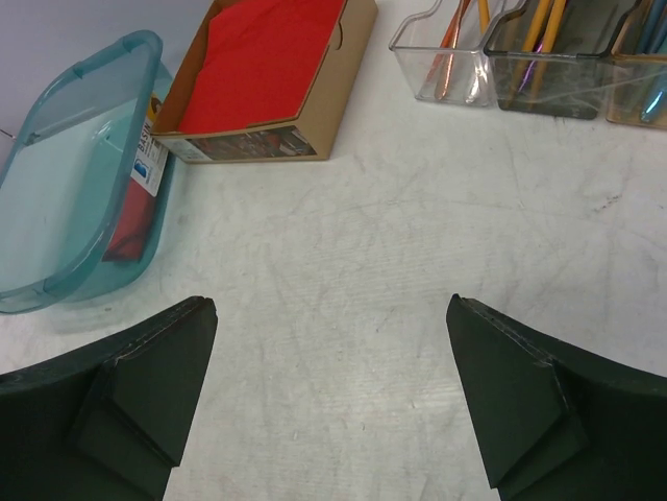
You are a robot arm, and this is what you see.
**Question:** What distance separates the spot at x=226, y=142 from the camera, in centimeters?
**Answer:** ~41.2 centimeters

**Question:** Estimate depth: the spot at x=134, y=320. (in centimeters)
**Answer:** ~43.3 centimeters

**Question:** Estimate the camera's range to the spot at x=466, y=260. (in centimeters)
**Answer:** ~30.3 centimeters

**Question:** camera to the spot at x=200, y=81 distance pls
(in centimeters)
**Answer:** ~49.8 centimeters

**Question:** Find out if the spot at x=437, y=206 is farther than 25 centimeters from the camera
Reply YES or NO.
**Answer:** YES

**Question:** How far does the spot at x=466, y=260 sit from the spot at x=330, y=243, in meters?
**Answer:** ~0.118 meters

